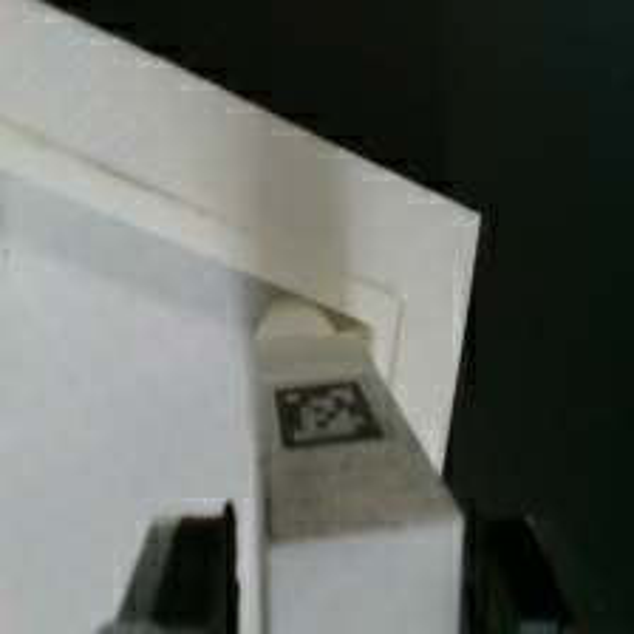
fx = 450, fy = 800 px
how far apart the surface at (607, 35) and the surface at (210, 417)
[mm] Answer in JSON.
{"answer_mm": 166}
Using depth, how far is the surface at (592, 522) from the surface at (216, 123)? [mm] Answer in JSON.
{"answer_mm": 170}
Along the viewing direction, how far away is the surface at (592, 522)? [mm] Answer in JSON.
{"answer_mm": 183}
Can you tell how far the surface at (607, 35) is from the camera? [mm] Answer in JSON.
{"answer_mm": 166}
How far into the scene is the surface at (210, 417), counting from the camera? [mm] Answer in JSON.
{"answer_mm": 159}
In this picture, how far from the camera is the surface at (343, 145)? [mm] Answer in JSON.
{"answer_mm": 157}
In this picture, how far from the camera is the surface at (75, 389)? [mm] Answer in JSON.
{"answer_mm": 152}
